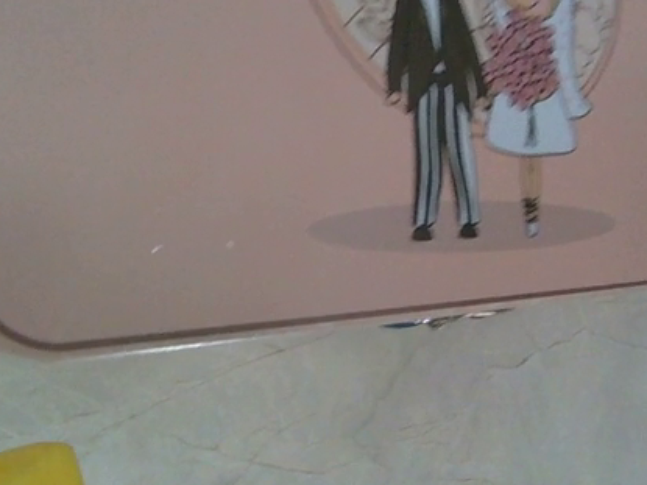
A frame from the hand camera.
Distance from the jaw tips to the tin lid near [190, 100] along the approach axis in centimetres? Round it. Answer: 5 centimetres
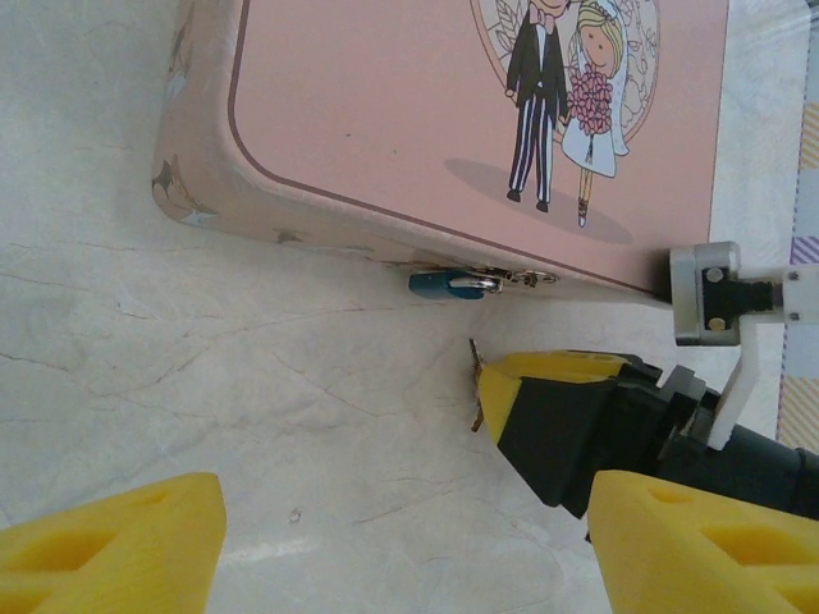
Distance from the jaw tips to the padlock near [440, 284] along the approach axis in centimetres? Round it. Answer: 13 centimetres
